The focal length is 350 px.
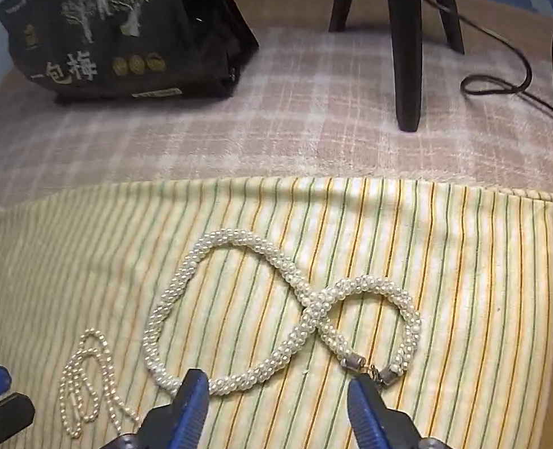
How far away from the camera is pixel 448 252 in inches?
6.38

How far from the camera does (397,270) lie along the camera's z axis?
165 millimetres

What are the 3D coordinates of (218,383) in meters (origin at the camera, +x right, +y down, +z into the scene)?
(-0.029, 0.078, 0.158)

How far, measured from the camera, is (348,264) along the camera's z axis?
0.171m

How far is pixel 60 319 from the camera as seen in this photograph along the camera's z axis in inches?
7.71

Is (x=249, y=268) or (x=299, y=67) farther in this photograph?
(x=299, y=67)

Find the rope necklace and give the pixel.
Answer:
(270,318)

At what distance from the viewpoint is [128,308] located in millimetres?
188

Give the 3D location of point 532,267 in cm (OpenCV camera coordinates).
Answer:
(13.7, 1.6, 14.9)

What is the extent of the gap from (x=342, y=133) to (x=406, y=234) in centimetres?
7.9

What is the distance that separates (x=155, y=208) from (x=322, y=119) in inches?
4.76

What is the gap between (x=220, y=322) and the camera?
17.3 centimetres

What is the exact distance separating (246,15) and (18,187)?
0.907 feet

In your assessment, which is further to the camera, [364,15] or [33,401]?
[364,15]

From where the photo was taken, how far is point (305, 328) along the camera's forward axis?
0.515ft

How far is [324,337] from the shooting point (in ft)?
0.518

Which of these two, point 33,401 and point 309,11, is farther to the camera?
point 309,11

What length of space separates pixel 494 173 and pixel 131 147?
0.251m
